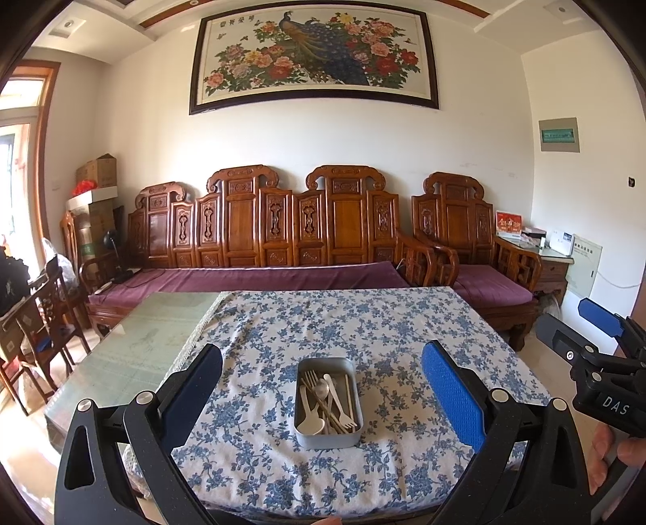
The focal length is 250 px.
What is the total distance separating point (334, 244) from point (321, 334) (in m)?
0.958

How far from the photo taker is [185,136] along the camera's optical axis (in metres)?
1.422

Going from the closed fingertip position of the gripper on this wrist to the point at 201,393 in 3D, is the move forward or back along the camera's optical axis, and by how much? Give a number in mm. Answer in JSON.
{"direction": "back", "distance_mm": 45}

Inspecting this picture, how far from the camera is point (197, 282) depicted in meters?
1.343

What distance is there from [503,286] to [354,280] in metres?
0.886

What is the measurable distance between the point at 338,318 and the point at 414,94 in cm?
162.0

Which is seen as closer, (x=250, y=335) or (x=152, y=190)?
(x=250, y=335)

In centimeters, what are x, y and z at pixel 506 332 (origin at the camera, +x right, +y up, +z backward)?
(119.3, -37.3, -125.3)

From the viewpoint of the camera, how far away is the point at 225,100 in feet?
4.378

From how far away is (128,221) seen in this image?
1.552m

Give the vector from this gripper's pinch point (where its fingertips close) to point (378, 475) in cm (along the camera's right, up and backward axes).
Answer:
(9.5, -30.4, -17.9)

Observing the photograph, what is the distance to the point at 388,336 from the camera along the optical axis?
2.282 ft

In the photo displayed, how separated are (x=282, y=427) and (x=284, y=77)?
1.870 m

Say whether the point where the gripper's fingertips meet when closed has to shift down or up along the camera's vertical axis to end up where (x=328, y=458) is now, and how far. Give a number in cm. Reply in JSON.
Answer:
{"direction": "down", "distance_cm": 28.9}

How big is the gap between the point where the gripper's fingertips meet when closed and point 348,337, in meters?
0.594

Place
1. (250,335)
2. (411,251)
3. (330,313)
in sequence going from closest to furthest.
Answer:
1. (250,335)
2. (330,313)
3. (411,251)

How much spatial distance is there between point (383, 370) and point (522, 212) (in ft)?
6.577

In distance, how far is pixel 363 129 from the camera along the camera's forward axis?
57.14 inches

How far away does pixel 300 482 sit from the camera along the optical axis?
302mm

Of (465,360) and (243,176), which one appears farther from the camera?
(243,176)

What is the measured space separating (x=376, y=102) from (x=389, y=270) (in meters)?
1.158

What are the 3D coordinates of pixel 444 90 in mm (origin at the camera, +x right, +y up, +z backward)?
(905, 1371, -1302)

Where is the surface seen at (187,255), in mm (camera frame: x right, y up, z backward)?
(-976, 140, -1598)

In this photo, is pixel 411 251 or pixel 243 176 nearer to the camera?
pixel 411 251

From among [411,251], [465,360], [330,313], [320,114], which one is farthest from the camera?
[320,114]

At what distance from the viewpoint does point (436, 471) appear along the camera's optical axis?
29.6 centimetres

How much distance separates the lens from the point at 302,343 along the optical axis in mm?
673
